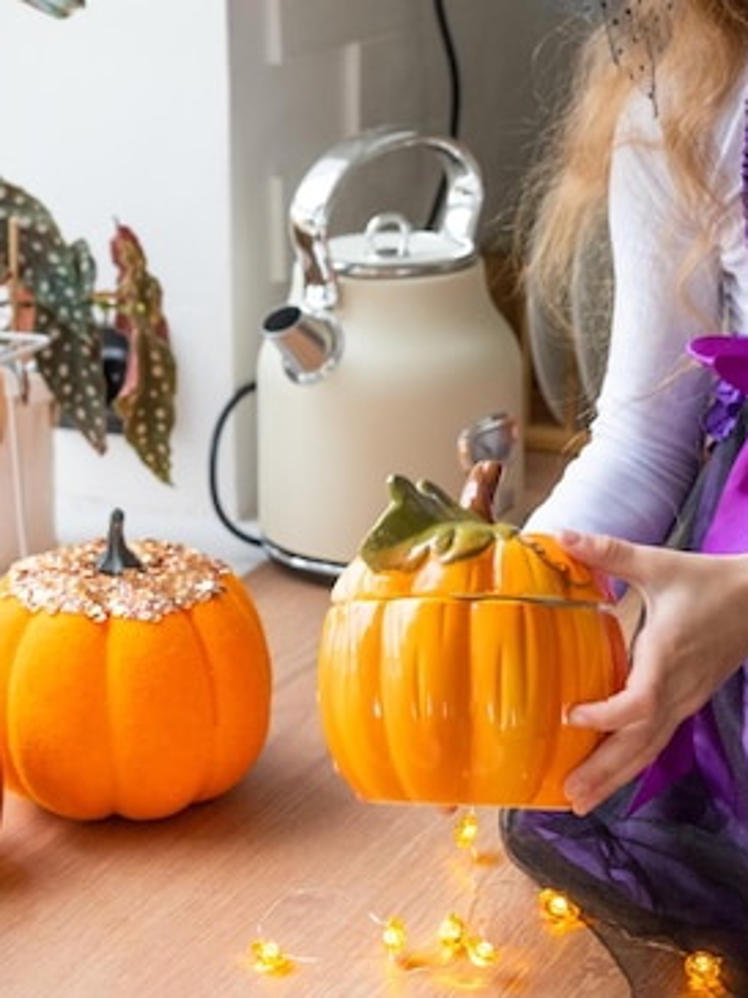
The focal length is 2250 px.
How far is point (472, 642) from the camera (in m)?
0.966
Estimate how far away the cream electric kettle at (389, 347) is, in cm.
145.9
